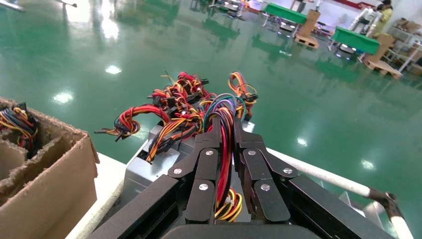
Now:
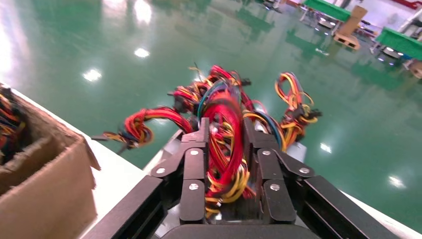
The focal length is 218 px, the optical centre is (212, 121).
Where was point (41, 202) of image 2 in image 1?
[62, 183]
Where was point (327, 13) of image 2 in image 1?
[286, 18]
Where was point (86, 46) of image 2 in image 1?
[59, 67]
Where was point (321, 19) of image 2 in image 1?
[282, 23]
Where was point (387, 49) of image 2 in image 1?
[342, 45]
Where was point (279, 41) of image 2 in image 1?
[246, 46]
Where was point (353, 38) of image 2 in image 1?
[312, 38]
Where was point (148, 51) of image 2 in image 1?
[120, 67]
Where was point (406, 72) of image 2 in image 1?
[361, 64]
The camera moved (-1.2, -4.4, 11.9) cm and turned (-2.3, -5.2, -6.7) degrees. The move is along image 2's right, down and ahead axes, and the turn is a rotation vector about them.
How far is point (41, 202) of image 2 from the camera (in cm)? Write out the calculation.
Match in image 1: (62, 183)
Lens distortion: small
Without the rotation = (62, 183) rotated by (2.3, 5.2, 6.7) degrees = (85, 155)
Parallax in y = 155 - 202 = -47 px
Pixels from centre = 155 - 121 = 34 px
Depth = (focal length × move down - pixels from centre × move ahead) / parallax = (218 × (-4.4) - 34 × 11.9) / (-47) = (-959.2 - 404.6) / (-47) = -1363.8 / (-47) = 29.0 cm
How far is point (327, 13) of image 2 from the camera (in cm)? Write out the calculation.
Match in image 1: (286, 18)
Lens distortion: small
Without the rotation = (286, 18) rotated by (2.3, 5.2, 6.7) degrees = (323, 14)
Parallax in x = 323 - 327 = -4 px, too small to triangulate
Depth ≈ 410.1 cm
